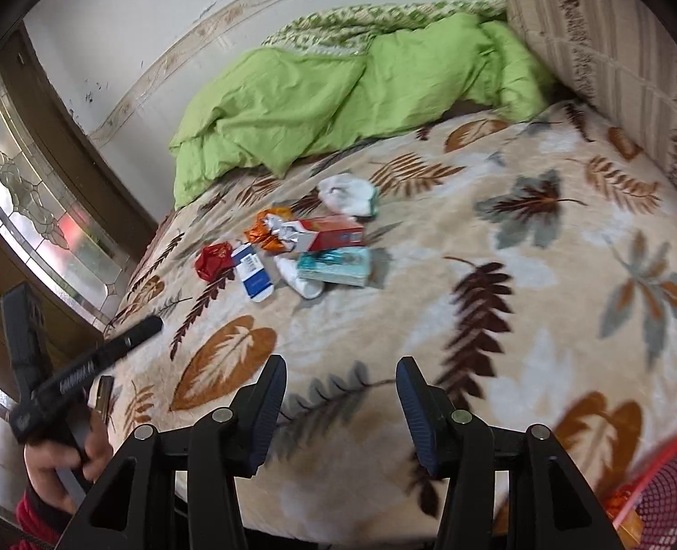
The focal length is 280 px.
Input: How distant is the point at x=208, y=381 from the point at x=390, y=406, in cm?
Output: Just about 22.1 cm.
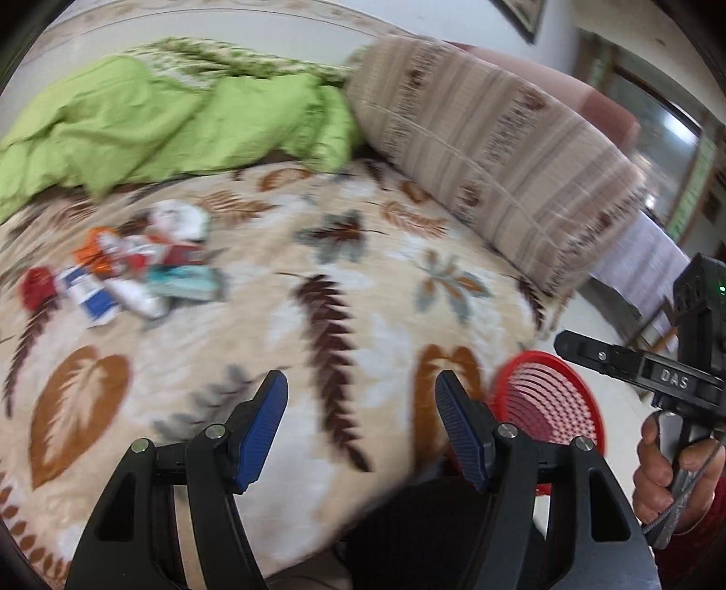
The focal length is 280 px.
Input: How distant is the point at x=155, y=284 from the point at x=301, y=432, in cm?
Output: Just about 19.8 cm.
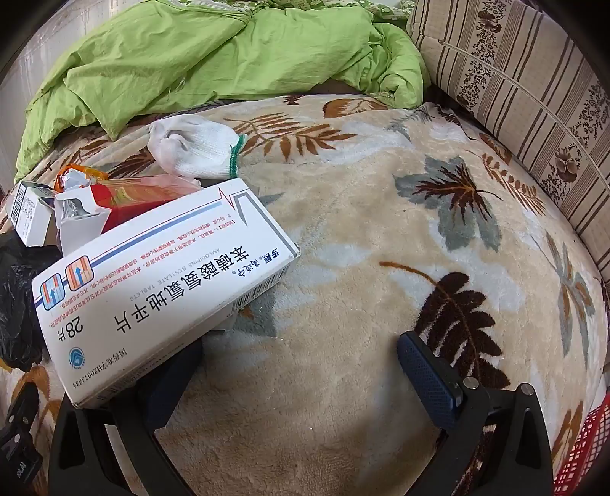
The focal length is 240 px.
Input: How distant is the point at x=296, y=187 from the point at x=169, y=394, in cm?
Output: Just about 16.0 cm.
